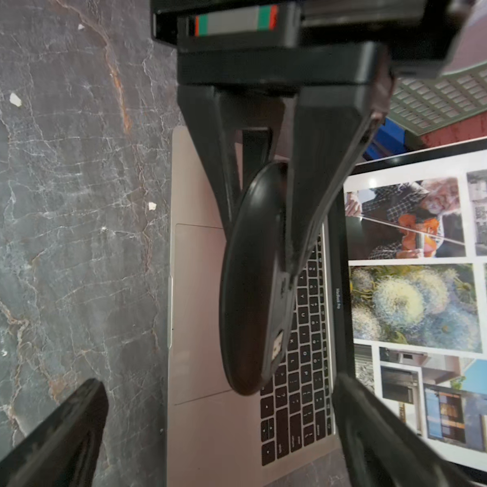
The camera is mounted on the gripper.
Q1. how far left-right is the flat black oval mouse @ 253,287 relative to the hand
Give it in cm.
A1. 1.5 cm right

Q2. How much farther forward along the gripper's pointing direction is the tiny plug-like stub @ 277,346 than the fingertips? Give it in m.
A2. 0.037 m

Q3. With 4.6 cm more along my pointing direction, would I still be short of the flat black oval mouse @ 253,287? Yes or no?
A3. No

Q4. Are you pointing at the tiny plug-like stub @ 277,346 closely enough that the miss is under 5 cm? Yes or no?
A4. Yes

